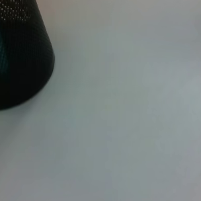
the point at (x=25, y=164) observed depth: 25.8 centimeters.
closer: the point at (x=75, y=69) or the point at (x=184, y=163): The point at (x=184, y=163).
the point at (x=194, y=178)/the point at (x=145, y=86) closer to camera: The point at (x=194, y=178).
camera range to the point at (x=80, y=186): 24.6 centimeters.
the point at (x=51, y=111) distance from viewpoint: 27.7 centimeters.
3D distance between the point at (x=194, y=178) and the point at (x=75, y=69): 11.1 centimeters.
